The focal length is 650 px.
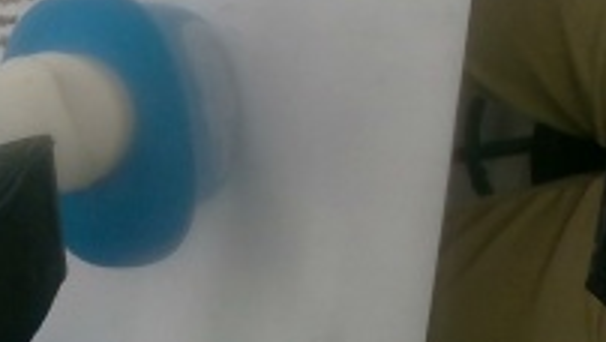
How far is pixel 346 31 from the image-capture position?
0.33 metres

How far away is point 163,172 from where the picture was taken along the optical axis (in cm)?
17.5

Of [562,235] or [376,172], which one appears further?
[562,235]

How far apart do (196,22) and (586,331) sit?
0.34 m

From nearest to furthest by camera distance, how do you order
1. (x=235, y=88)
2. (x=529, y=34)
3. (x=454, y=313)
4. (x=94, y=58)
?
(x=94, y=58) → (x=235, y=88) → (x=529, y=34) → (x=454, y=313)

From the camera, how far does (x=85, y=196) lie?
162 millimetres

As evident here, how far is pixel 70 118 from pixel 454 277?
40.0cm

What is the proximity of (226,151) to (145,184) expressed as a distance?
0.552 ft

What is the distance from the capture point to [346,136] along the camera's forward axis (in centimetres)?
33.9

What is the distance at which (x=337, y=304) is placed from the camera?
13.92 inches

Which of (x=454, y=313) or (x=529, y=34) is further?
(x=454, y=313)

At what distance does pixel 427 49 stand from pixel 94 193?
217 millimetres

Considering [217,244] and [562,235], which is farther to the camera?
[562,235]

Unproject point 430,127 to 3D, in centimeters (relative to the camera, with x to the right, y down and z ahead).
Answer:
(6.5, -2.3, 33.9)

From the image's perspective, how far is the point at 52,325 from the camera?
0.35 meters

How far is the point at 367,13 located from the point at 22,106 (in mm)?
221

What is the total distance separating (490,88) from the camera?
1.647 feet

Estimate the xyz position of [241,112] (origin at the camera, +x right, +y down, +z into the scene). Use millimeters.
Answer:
(-32, -31, 336)

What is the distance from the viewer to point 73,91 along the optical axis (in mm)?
142

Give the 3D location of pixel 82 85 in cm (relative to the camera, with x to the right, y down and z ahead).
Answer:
(-5.0, -1.9, 14.4)

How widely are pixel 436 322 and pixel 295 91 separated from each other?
0.805 feet

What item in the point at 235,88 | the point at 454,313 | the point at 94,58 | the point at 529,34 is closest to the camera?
the point at 94,58

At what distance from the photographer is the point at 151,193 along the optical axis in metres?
0.17
